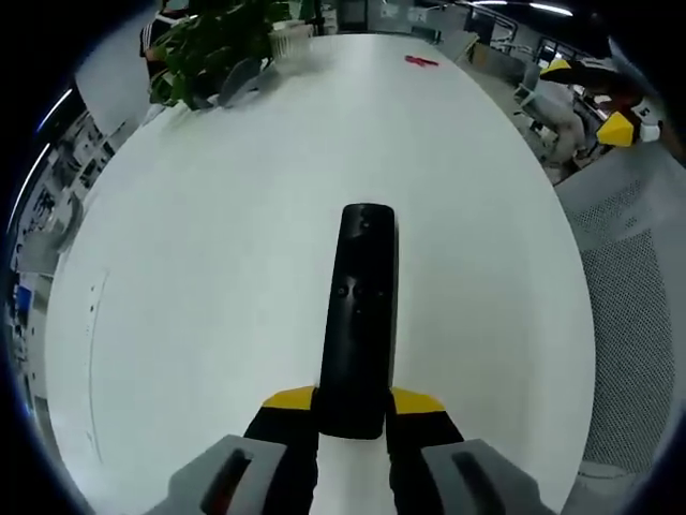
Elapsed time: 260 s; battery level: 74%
- Find the distance between the spot at pixel (236, 411) and the camera. Use mm. Answer in a sentence.
- It's 120 millimetres away.
- How far into the scene is the spot at pixel (212, 352), counting from the camera? Use mm. Tell me briefly.
- 136 millimetres, roughly.
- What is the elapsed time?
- The elapsed time is 260 s.
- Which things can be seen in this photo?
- A table, a long black object, gripper fingers, a leafy plant, a small red object and a chair.
- Give me the range from the camera to the black remote @ (359, 322). Use mm. Tell me briefly.
- Maybe 123 millimetres.
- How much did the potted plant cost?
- Can't tell from the photo.
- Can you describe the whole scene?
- A gripper with black and yellow fingers is at a long black object over a white table. A leafy green plant and a small red object are toward the far end of the table. Around it is an indoor room with chairs and bright ceiling lights, seen through a wide fisheye lens.
